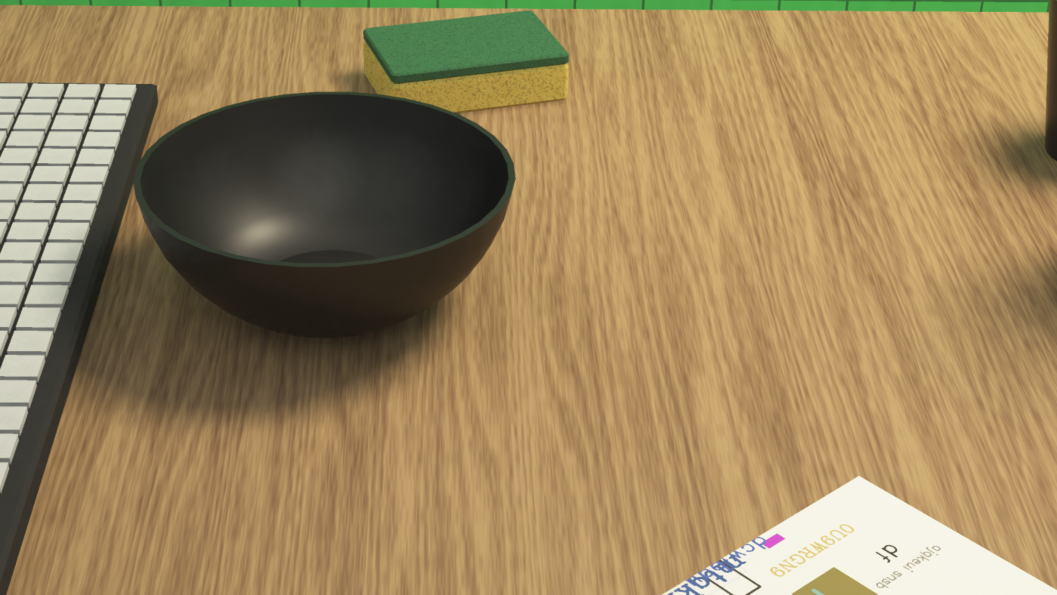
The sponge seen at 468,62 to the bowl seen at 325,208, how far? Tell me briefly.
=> Just about 15.7 cm.
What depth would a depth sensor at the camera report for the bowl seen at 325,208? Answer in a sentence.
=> Its depth is about 94.1 cm.
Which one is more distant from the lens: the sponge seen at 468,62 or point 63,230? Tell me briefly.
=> the sponge seen at 468,62
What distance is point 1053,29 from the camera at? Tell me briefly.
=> Somewhere near 100.3 cm.
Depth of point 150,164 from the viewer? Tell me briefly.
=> Maybe 87.8 cm.
